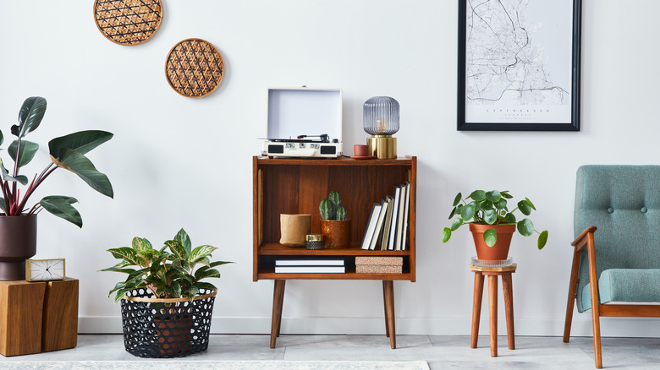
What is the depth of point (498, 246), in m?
2.451
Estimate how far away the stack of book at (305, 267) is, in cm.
248.0
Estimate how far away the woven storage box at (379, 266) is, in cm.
247.7
